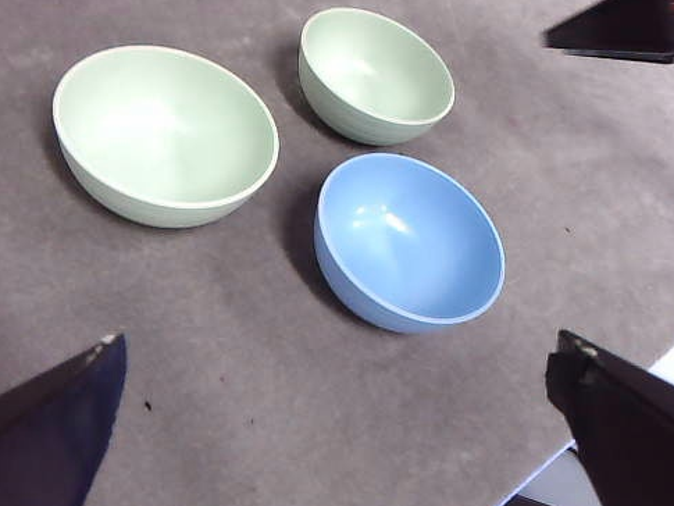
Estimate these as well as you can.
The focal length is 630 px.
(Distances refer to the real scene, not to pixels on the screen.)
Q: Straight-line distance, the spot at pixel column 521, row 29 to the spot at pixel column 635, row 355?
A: 17.3 inches
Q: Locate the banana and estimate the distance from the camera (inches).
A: no banana in view
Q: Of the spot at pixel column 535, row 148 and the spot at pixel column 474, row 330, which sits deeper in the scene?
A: the spot at pixel column 535, row 148
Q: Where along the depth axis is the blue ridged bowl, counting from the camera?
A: 18.8 inches
